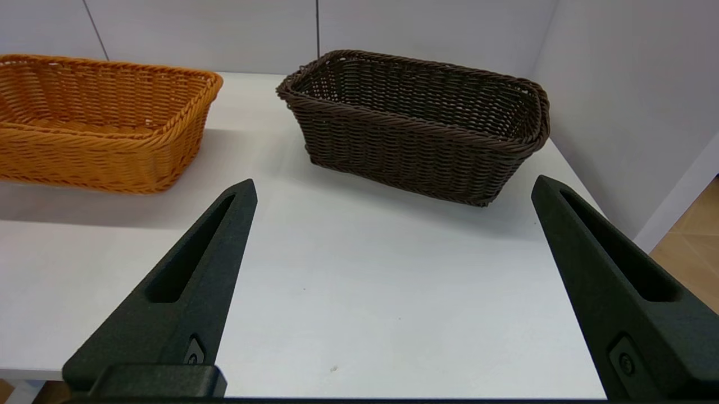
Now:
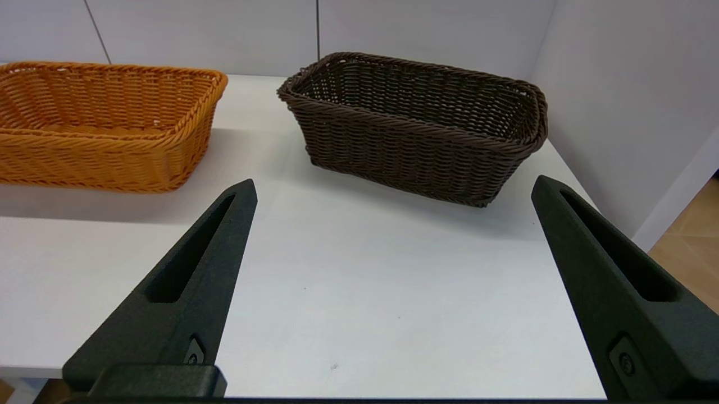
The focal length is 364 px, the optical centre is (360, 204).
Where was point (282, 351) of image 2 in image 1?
[281, 355]
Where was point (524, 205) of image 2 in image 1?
[524, 205]
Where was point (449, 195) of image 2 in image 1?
[450, 195]
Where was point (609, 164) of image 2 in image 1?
[611, 163]
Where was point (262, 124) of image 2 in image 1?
[259, 122]
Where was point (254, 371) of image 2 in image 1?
[252, 375]
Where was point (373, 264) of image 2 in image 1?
[373, 264]
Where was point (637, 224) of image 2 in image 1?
[640, 224]
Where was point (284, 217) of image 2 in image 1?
[282, 217]
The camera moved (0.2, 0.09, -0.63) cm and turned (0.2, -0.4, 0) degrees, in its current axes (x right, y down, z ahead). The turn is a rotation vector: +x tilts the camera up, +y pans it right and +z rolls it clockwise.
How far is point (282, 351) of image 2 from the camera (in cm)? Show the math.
Match in image 1: (281, 355)
Lens distortion: small
Corrected for the turn = (281, 355) rotated by (-0.2, 0.4, 0) degrees = (284, 356)
Parallax in y = 356 − 351 = 5 px, too small to triangulate
Depth by eye ≈ 27.1 cm
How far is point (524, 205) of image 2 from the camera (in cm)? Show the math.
Match in image 1: (524, 205)
Lens distortion: small
Corrected for the turn = (524, 205) rotated by (-0.2, 0.4, 0) degrees = (527, 206)
Parallax in x = 527 − 524 = 3 px, too small to triangulate
Depth by eye ≈ 41.7 cm
